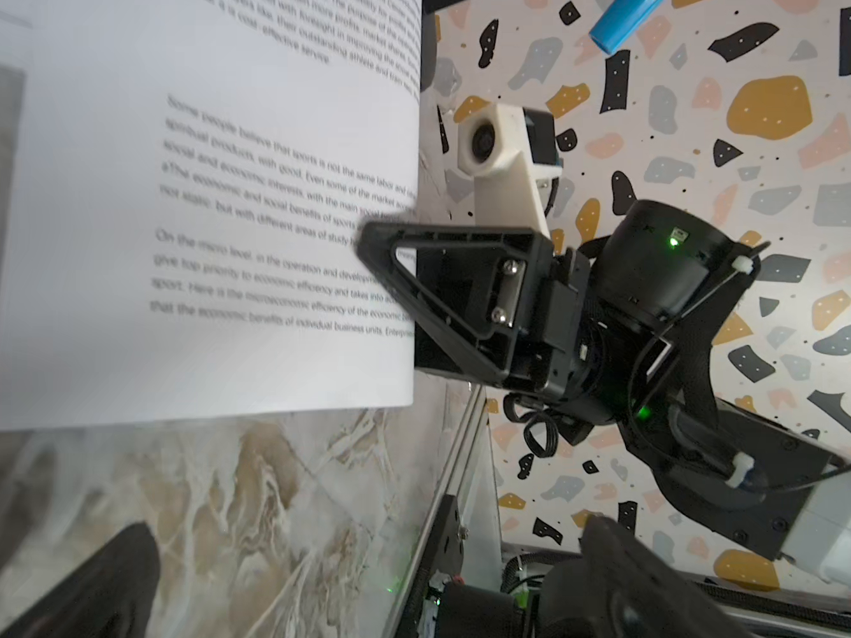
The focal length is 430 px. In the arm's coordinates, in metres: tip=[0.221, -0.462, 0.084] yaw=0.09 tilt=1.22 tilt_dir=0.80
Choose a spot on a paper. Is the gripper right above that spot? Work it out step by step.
Paper: pixel (220, 132)
Going straight down, the gripper lands at: (148, 515)
Gap right in the image ≈ 0.003 m
Gap up in the image ≈ 0.110 m
Image right, in the arm's axes = (cos(yaw), sin(yaw)) = (cos(0.09), sin(0.09)) = (0.996, 0.090)
Image up, in the arm's axes = (-sin(yaw), cos(yaw)) = (-0.090, 0.996)
Move = gap right × image right + gap up × image up = 0.003 × (0.996, 0.090) + 0.110 × (-0.090, 0.996) = (-0.007, 0.110) m
New position = tip + move = (0.221, -0.462) + (-0.007, 0.110) = (0.214, -0.352) m
Length of the move = √((-0.007)² + 0.110²) = 0.110 m
Lined up (within 0.02 m)? 0.110 ≥ 0.02, so no
